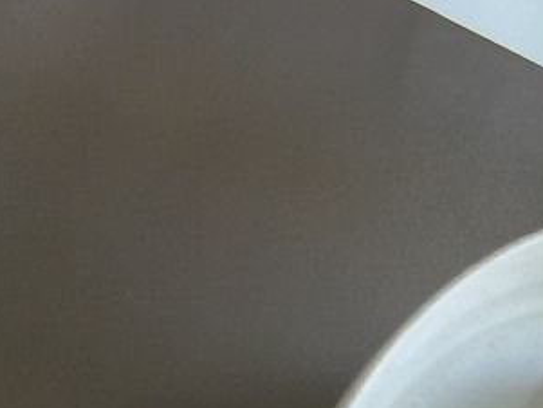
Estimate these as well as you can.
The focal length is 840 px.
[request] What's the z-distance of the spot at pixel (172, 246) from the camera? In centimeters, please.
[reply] 26.3 cm
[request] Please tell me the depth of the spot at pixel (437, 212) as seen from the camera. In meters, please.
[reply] 0.299 m
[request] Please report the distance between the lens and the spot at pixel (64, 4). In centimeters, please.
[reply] 27.8 cm
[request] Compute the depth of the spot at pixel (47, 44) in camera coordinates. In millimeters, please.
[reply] 272 mm
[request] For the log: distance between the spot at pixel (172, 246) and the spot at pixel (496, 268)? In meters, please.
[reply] 0.106 m
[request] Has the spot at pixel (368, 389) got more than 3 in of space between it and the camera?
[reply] Yes
